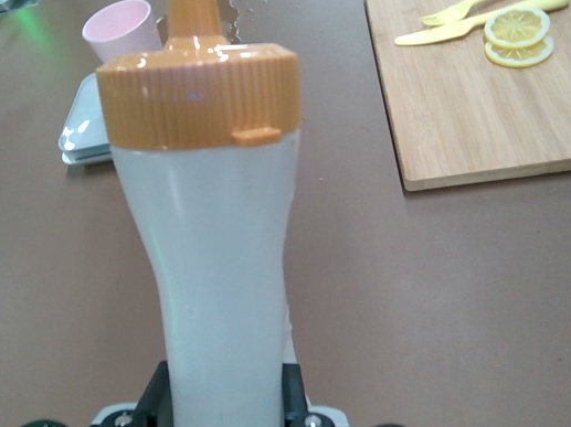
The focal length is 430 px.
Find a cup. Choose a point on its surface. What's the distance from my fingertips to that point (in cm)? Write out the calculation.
Where the fingertips would meet: at (232, 388), depth ≈ 16.4 cm
Cup: at (120, 29), depth ≈ 46.1 cm
Forward = object depth − fingertip depth = 46.1 − 16.4 = 29.7 cm
Right of the fingertips ≈ -14.0 cm
Down from the fingertips ≈ -28.1 cm
Straight-line distance = √(forward² + right² + down²) = √(29.7² + (-14.0)² + (-28.1)²) = 43.2 cm
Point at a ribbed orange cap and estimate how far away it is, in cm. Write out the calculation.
Location: (207, 92)
Opposite edges: (112, 60), (289, 51)
Apparent size = √((289 − 112)² + (60 − 51)²) = 177 px
Physical size ≈ 4.0 cm
Distance from the camera = focal length × physical size ÷ apparent size = 430 × 4.0 ÷ 177 = 9.7 cm
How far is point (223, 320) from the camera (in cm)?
11.0
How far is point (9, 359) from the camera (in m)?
0.401
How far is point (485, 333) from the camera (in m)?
0.304
